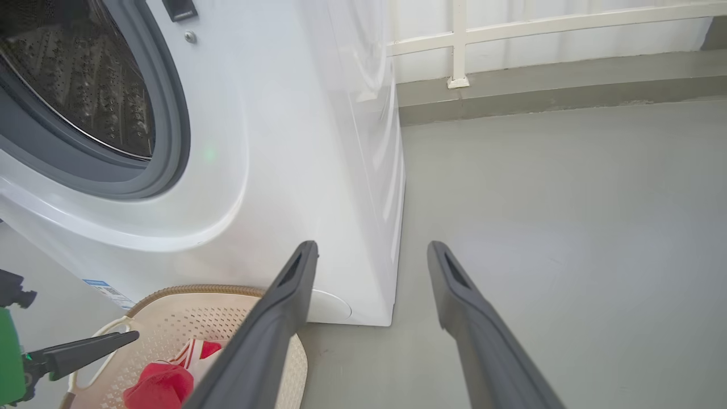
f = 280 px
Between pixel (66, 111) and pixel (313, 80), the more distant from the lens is pixel (66, 111).
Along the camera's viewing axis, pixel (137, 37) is 20 cm out.
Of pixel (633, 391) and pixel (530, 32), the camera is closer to pixel (633, 391).
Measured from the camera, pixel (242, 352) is 6 cm away.
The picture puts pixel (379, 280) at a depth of 33 cm.
